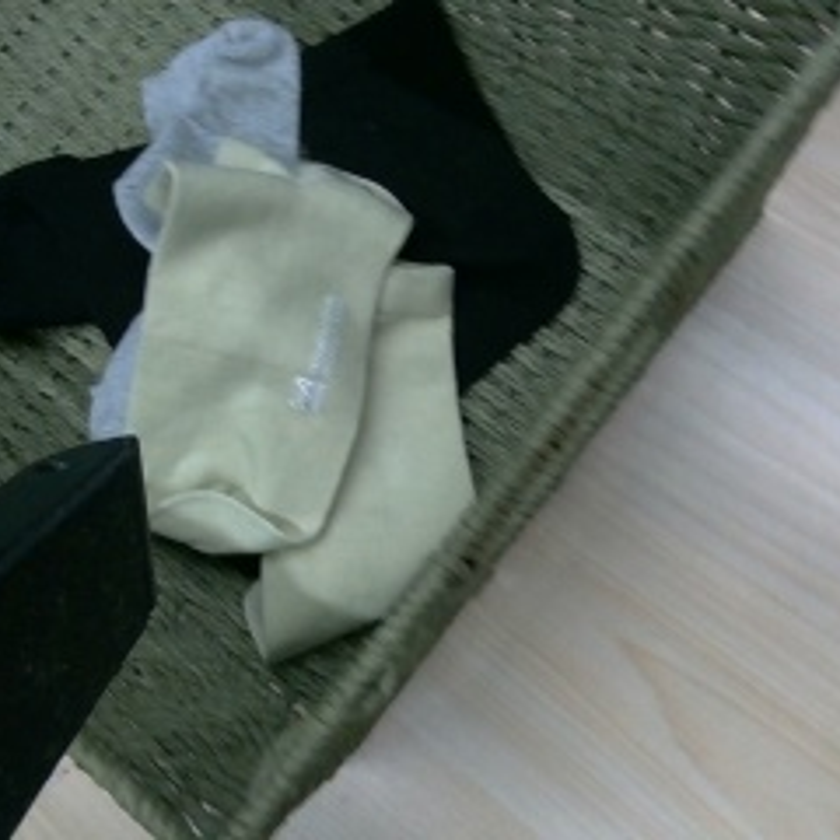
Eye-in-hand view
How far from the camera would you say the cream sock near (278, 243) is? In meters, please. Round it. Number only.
0.25
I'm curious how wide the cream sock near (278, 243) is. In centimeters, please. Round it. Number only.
7
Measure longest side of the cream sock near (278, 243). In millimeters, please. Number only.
128
